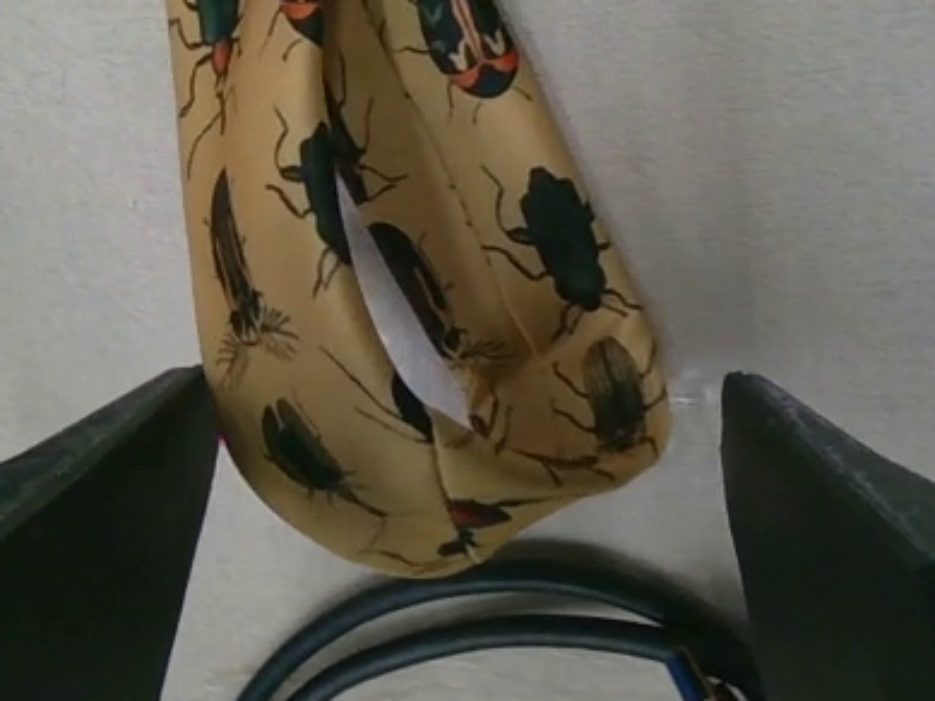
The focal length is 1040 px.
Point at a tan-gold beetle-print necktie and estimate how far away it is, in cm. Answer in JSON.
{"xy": [359, 92], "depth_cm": 15.7}
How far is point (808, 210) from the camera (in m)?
0.158
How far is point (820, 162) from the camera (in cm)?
15.5
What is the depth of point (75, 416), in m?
0.195
